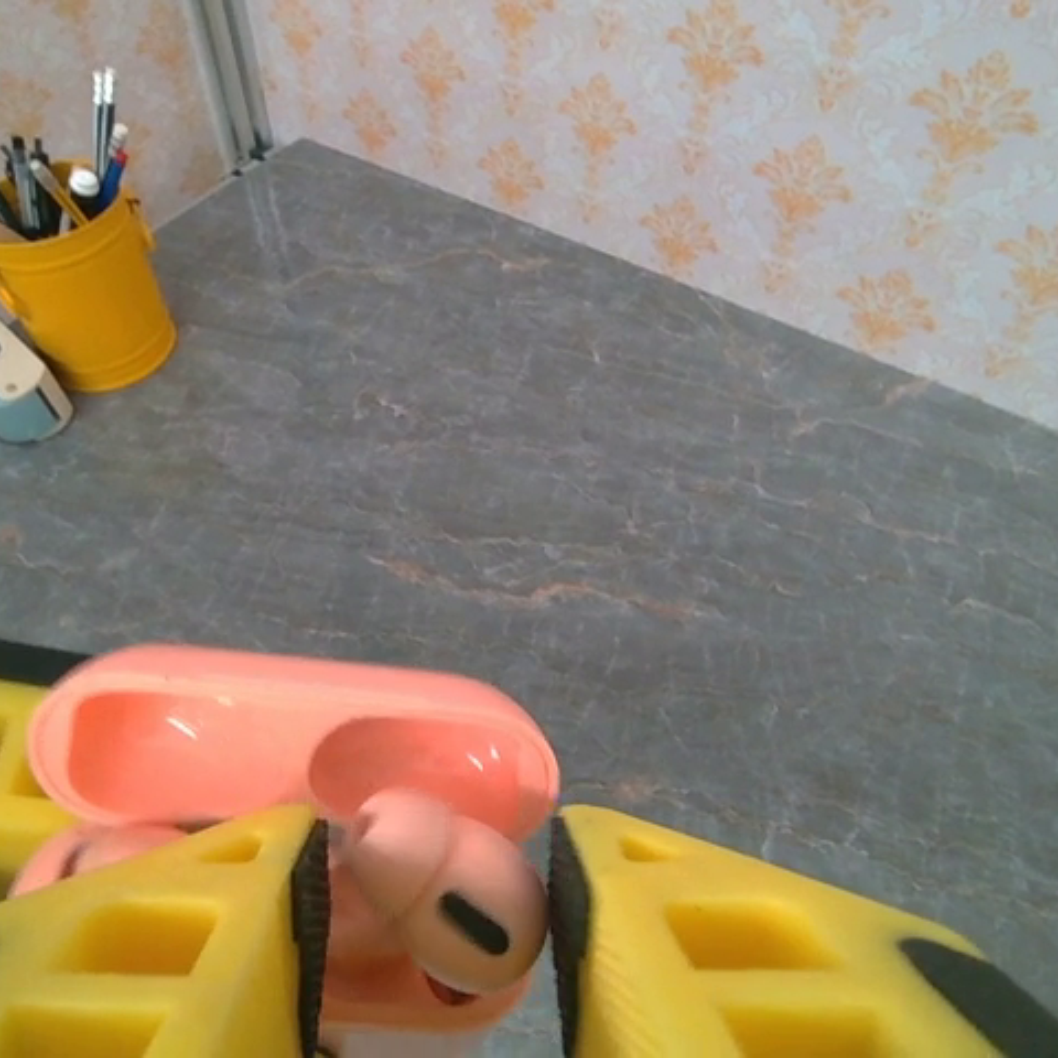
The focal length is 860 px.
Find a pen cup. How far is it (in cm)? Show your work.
Position in the image: (84, 296)
Opposite edges: (5, 306), (153, 270)
Size in the image = √((153 − 5)² + (306 − 270)²) = 152 px
Actual size ≈ 9.2 cm
Depth = focal length × actual size / size in the image = 860 × 9.2 / 152 = 52.1 cm
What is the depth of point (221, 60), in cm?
74.2
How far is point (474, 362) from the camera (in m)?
0.576
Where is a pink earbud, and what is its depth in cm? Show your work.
Position in the image: (457, 891)
Opposite edges: (378, 794), (523, 975)
Size in the image = √((523 − 378)² + (975 − 794)²) = 232 px
Actual size ≈ 2.4 cm
Depth = focal length × actual size / size in the image = 860 × 2.4 / 232 = 8.9 cm
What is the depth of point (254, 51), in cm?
74.5
